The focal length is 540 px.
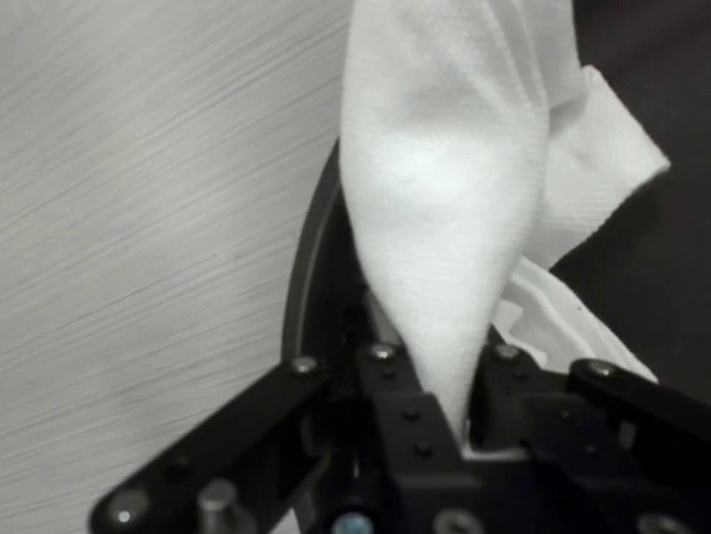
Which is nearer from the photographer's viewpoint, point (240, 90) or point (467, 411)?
point (467, 411)

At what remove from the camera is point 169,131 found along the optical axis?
0.775ft

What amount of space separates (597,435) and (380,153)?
0.074 metres

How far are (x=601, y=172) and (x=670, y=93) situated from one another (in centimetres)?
3.5

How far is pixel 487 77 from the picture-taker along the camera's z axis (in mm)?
126

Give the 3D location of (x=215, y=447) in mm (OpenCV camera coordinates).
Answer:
(-25, 32, 94)

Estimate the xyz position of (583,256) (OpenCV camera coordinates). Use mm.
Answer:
(77, -4, 192)

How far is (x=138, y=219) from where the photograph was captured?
0.247m

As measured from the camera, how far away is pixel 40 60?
251 millimetres

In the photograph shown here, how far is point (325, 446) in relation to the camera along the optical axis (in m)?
0.122

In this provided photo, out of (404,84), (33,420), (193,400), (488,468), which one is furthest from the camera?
(33,420)

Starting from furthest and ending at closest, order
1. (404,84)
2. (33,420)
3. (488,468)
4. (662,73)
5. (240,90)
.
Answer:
1. (33,420)
2. (240,90)
3. (662,73)
4. (404,84)
5. (488,468)

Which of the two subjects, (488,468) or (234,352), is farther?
(234,352)

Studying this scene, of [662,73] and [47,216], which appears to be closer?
[662,73]

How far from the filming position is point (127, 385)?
26.3 centimetres

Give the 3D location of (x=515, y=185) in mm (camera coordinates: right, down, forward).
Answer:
(37, -19, 131)

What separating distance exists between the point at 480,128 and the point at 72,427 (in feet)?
0.854

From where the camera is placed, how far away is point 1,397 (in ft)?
0.951

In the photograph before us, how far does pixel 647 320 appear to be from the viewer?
0.622 feet

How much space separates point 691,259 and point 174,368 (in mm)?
212

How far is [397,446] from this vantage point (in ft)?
0.300

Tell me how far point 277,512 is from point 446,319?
0.185 ft

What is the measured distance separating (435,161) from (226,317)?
0.474ft
